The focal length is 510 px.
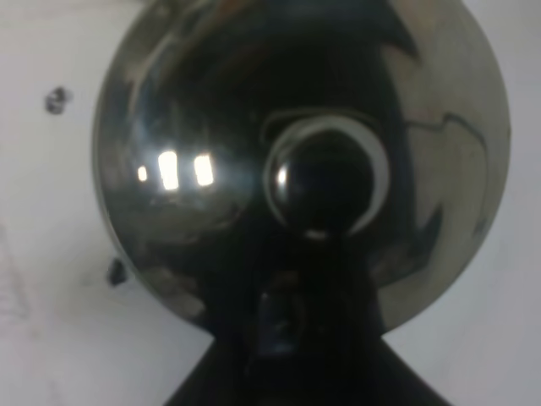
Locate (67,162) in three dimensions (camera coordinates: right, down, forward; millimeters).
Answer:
(-76, -15, 193)

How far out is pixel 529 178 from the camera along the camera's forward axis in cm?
36.1

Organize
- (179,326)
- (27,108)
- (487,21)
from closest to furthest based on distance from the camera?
(27,108)
(179,326)
(487,21)

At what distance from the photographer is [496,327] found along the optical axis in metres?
0.37

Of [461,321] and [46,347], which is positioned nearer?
[46,347]

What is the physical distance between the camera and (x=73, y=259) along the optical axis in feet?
0.66

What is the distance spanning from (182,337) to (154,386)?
0.02 meters

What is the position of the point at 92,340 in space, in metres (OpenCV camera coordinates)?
(-0.073, 0.056, 0.212)

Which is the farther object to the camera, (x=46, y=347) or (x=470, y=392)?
(x=470, y=392)

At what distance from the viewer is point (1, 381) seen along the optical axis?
196 millimetres

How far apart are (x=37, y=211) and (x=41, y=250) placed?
0.01 meters

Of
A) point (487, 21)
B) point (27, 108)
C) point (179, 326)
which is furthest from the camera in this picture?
point (487, 21)

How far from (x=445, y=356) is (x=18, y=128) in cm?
28.5

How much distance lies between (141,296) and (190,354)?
0.04 meters

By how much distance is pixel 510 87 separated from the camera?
0.33m

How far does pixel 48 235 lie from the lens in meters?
0.20

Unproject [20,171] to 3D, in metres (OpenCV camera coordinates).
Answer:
(-0.090, -0.012, 0.186)

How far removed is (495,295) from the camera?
0.36m

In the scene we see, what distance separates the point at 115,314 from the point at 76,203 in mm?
50

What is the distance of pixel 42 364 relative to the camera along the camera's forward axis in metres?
0.20

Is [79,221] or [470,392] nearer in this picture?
[79,221]

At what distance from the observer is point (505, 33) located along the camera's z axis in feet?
1.04

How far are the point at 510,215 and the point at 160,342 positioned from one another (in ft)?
0.83
